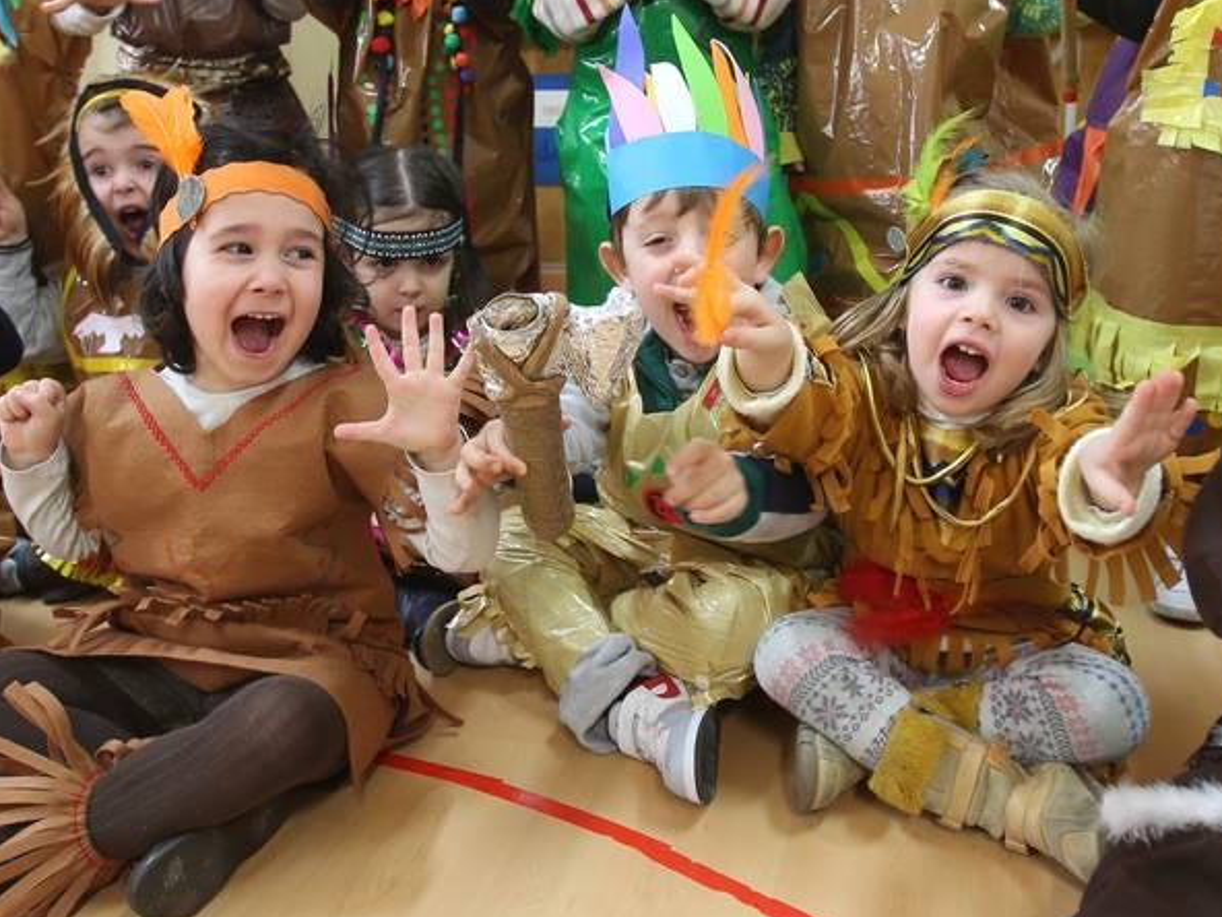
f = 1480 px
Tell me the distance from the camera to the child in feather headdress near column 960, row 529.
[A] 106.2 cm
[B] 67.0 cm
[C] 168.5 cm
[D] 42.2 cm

A

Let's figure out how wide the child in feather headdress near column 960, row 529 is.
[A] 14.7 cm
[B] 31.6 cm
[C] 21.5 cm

B

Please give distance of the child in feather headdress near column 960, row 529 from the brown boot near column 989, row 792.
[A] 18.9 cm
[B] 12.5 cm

A

